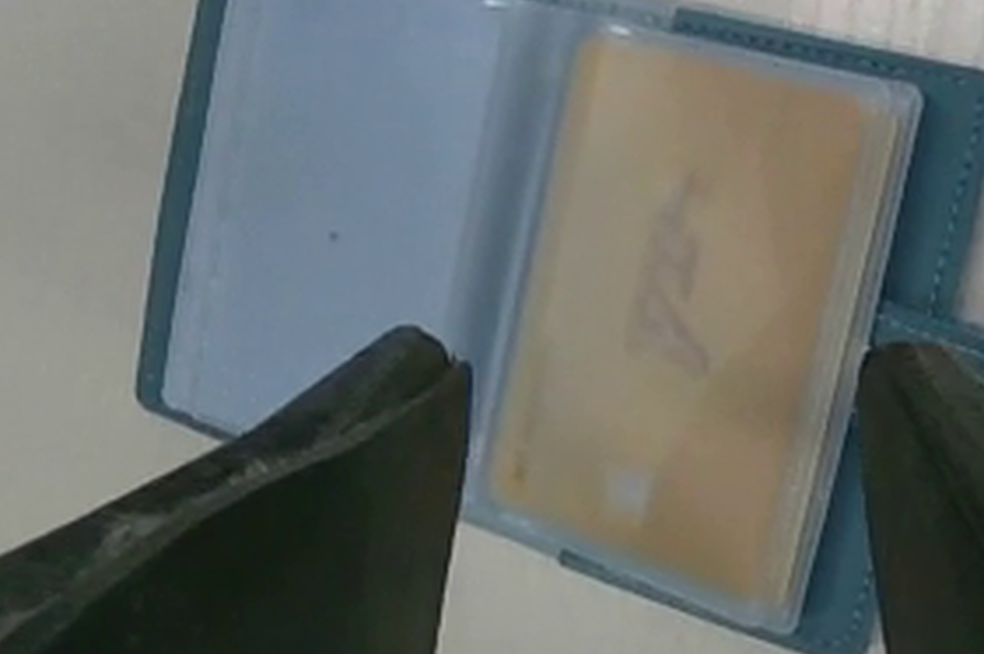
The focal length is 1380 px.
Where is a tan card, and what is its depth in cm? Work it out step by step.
Position in the image: (709, 208)
Edge pixels: (627, 556), (745, 63)
Size in the image = √((745 − 627)² + (556 − 63)²) = 507 px
Actual size ≈ 9.1 cm
Depth = focal length × actual size / size in the image = 1380 × 9.1 / 507 = 24.8 cm
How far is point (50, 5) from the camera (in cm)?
28.7
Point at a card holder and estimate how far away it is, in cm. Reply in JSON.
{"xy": [376, 99], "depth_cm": 26.1}
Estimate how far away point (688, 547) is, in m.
0.242
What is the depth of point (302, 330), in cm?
27.0
